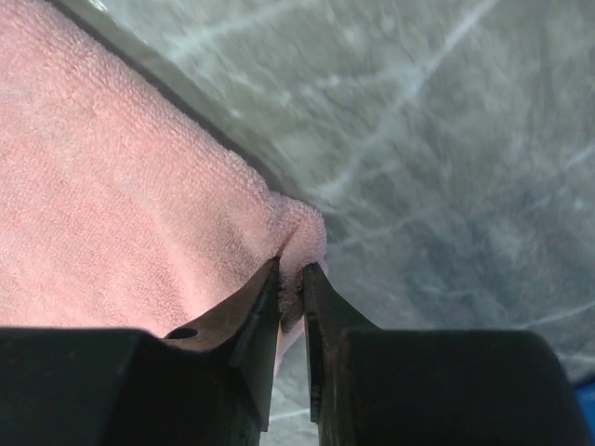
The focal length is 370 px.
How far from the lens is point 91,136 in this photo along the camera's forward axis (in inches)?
4.83

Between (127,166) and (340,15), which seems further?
(127,166)

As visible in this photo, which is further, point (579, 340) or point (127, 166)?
point (579, 340)

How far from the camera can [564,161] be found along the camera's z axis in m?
0.129

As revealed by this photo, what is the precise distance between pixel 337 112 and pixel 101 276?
119 mm

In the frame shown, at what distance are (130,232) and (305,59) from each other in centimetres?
9.3

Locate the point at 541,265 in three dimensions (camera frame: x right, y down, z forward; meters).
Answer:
(0.099, 0.018, 0.151)

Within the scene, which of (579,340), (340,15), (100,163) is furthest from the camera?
(579,340)

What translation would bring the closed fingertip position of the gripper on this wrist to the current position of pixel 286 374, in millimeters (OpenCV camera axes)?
(-4, 60, 36)

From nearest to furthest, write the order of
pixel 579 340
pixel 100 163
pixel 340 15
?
pixel 340 15 < pixel 100 163 < pixel 579 340

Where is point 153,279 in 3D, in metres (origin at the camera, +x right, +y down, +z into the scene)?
(-0.064, 0.025, 0.154)

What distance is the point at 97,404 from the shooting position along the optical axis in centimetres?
3.0

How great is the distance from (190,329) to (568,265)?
15.3 cm

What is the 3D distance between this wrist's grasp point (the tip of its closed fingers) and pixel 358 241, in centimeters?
2.9

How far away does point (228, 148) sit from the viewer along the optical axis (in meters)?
0.128

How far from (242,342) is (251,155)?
0.244 ft

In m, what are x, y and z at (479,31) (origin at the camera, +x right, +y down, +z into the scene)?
(0.052, -0.057, 0.109)

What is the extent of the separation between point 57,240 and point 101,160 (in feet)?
0.149

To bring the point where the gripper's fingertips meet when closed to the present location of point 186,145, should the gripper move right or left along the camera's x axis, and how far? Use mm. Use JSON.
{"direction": "left", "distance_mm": 35}

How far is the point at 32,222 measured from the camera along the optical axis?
143mm

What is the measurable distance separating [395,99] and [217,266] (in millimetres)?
92

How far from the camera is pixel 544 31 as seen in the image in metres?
0.109

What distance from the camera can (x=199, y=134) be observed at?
12.4 cm

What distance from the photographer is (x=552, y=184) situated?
0.437 feet

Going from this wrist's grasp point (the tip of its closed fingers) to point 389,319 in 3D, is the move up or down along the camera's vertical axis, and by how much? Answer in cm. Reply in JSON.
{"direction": "down", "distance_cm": 2.6}

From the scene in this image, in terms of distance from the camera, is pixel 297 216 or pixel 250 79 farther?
pixel 297 216

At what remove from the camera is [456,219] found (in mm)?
141
